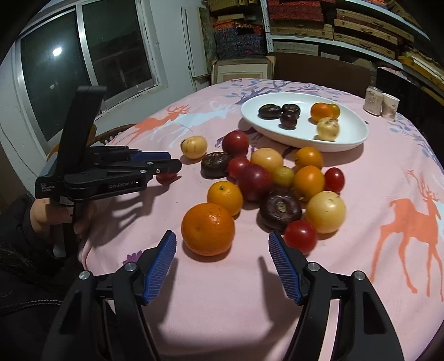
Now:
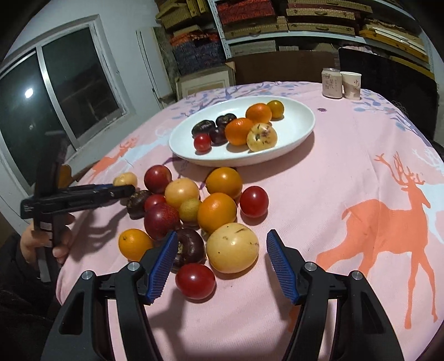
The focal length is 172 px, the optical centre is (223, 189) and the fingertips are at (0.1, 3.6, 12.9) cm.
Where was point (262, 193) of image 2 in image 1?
[342, 174]
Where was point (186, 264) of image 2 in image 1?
[293, 221]
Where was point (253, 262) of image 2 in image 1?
[340, 225]
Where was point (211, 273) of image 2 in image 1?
[313, 230]
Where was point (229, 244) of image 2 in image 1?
[333, 205]
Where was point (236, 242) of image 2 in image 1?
[337, 204]
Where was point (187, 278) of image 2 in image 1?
[297, 232]
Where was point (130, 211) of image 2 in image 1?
[207, 170]
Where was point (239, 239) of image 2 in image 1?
[338, 203]
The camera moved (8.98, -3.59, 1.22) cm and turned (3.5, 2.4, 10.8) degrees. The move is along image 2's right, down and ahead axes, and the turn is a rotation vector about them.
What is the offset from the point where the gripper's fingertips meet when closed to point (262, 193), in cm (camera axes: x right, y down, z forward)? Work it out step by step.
In image 1: (342, 174)
Lens distortion: too large to triangulate
Estimated depth ≈ 15.7 cm
Right of the camera = (x − centre x) × depth ÷ focal length = (262 − 223) × 15.7 ÷ 172 = 3.6 cm
Down from the camera = (y − centre y) × depth ÷ focal length = (193 − 189) × 15.7 ÷ 172 = 0.4 cm
Offset = (right, down, depth) − fingertips = (3.6, 0.4, 15.7) − (0.1, 3.6, 12.9) = (3.5, -3.2, 2.8) cm
Is that point where the fingertips would close? no
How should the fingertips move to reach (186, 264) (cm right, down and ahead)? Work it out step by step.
In image 1: (293, 221)
Lens distortion: too large to triangulate
Estimated depth ≈ 12.4 cm
Right of the camera ≈ -2.9 cm
Down from the camera ≈ 5.9 cm
Offset = (right, down, depth) − fingertips = (-2.9, 5.9, 12.4) − (0.1, 3.6, 12.9) = (-3.0, 2.3, -0.5) cm
Is that point where the fingertips would close? no
